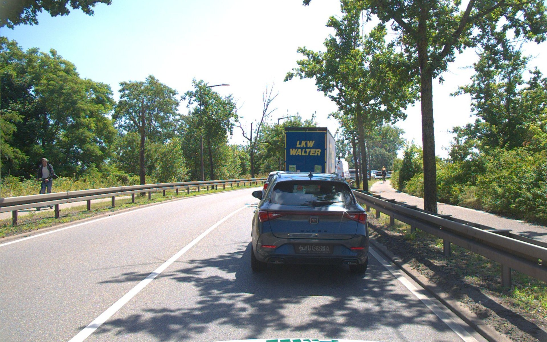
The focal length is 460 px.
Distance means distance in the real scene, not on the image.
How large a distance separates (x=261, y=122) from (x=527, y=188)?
118 feet

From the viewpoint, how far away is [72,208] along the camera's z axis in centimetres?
1649

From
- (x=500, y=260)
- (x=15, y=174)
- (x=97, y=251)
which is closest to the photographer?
(x=500, y=260)

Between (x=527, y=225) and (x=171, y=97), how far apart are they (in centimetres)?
5361

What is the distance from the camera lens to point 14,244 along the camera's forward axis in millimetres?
9068

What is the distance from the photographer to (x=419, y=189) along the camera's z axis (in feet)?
78.5

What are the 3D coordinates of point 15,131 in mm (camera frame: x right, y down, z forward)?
(-18198, -2444, 31936)

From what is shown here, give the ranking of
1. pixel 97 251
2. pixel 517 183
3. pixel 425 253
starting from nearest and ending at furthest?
pixel 425 253, pixel 97 251, pixel 517 183

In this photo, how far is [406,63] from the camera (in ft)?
35.4

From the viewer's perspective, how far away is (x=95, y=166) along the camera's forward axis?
36948 millimetres

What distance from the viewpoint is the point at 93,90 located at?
40.0 m

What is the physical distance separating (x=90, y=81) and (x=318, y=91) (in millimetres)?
25054

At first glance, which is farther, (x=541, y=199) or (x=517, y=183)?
(x=517, y=183)

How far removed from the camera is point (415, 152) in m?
36.5

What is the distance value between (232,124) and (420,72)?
26488 mm

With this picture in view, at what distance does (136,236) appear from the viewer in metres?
10.2

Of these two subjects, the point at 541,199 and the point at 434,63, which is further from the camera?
the point at 541,199

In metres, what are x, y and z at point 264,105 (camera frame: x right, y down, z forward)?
(-1.38, -5.98, 46.29)

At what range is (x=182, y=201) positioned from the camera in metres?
21.5

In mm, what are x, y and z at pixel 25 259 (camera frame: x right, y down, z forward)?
(-4159, 1435, 7581)

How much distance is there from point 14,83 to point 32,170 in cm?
677

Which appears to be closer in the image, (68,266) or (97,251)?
(68,266)

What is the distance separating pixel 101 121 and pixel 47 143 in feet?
14.4
